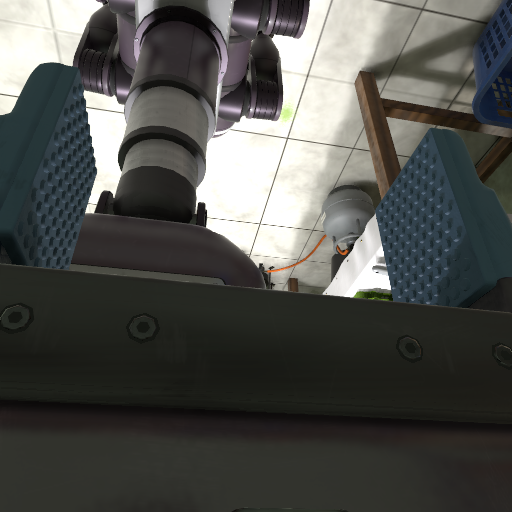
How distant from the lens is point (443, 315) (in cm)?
7.5

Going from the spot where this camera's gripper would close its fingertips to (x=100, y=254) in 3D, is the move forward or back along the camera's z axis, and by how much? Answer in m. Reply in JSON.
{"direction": "forward", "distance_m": 0.329}

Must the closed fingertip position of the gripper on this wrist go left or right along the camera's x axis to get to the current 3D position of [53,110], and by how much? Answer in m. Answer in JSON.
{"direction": "left", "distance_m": 0.045}

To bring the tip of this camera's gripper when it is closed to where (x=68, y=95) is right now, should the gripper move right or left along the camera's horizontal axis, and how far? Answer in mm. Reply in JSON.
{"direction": "left", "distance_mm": 43}

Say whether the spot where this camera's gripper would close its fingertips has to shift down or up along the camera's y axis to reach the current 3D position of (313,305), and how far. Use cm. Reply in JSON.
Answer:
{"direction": "down", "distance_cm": 4.0}

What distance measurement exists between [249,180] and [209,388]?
2004mm

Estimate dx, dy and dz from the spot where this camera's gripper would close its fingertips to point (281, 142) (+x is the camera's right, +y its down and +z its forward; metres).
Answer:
(0.112, -0.465, 1.708)

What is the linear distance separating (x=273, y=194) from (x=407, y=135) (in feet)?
2.210

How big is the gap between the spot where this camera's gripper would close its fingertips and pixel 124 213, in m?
0.499

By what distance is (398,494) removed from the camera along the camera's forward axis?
0.056 m

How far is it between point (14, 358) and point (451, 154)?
0.111m

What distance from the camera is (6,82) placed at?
159.1cm

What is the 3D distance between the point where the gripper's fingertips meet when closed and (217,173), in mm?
1902

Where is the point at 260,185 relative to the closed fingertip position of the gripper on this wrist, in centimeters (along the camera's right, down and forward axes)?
(2.3, -31.3, 192.7)

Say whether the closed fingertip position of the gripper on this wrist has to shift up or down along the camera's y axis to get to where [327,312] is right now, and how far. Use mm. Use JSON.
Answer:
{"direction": "down", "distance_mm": 41}

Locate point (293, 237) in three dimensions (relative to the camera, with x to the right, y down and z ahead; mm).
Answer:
(215, -106, 2405)

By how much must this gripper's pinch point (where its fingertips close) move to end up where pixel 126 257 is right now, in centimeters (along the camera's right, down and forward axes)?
(-14.2, 3.4, 33.4)

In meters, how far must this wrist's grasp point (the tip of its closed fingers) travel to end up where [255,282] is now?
0.362

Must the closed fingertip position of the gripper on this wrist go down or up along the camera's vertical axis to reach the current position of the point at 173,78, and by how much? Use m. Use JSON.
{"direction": "up", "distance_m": 0.264}

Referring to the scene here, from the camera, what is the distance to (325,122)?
175.0 cm
